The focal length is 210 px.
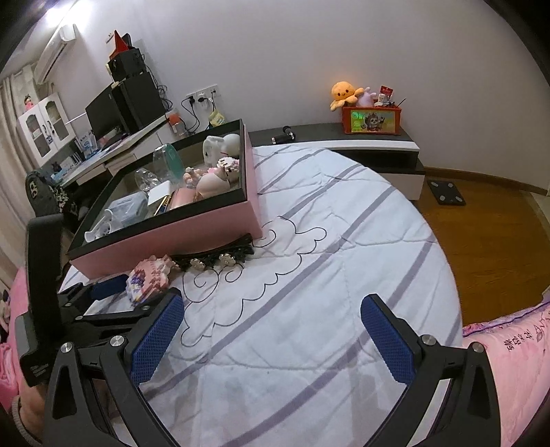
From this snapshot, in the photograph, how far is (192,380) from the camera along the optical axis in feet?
0.410

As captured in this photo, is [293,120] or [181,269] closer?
[181,269]

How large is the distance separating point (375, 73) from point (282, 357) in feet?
4.539

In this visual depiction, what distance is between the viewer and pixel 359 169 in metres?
0.244

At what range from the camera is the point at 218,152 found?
290mm

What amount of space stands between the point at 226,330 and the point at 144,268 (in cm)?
10.7

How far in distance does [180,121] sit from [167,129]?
107 millimetres

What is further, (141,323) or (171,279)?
(171,279)

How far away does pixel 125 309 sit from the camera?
0.182 meters

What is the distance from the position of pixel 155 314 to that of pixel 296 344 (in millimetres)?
93

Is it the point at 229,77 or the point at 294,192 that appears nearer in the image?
the point at 294,192

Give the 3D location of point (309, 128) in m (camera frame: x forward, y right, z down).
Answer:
(1.129, 0.231, -0.633)

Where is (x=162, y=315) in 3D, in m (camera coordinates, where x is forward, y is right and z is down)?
(0.084, -0.050, 0.037)

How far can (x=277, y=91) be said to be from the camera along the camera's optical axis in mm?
1066

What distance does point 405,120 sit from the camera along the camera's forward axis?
3.290ft

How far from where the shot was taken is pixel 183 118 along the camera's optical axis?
49.52 inches

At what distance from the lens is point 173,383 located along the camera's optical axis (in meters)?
0.124

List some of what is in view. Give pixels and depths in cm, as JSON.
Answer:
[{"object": "pink box", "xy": [179, 234], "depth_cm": 19.2}, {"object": "desk", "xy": [113, 148], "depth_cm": 97.1}, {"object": "low cabinet", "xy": [361, 144], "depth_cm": 89.6}]
